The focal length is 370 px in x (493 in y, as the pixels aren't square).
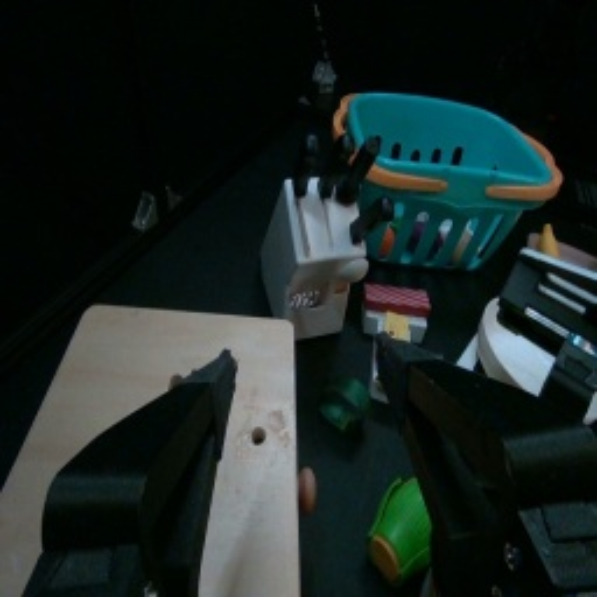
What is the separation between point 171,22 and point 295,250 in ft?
0.860

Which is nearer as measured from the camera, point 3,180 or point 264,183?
point 3,180

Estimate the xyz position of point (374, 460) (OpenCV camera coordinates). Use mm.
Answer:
(62, 99, 302)

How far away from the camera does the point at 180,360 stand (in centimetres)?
22.1

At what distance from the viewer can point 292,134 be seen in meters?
0.644

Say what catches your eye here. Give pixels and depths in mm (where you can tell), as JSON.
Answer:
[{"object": "knife block", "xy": [318, 234], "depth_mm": 306}, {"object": "wooden board", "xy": [115, 385], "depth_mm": 207}, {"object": "teal basket", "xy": [458, 164]}]

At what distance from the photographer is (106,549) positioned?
69 mm

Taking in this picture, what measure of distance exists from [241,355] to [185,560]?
0.131m

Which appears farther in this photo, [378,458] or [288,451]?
[378,458]

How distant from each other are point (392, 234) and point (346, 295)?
109 mm

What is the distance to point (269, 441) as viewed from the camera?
19.6 centimetres

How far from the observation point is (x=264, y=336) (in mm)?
237

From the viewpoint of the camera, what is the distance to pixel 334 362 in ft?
1.178

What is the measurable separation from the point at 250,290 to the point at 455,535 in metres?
0.325

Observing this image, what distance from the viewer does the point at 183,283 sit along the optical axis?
40.1 cm

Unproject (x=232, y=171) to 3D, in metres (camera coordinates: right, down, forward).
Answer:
(-0.101, -0.146, 0.547)

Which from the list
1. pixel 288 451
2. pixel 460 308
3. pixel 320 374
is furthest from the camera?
pixel 460 308

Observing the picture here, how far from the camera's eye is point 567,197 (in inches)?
23.61
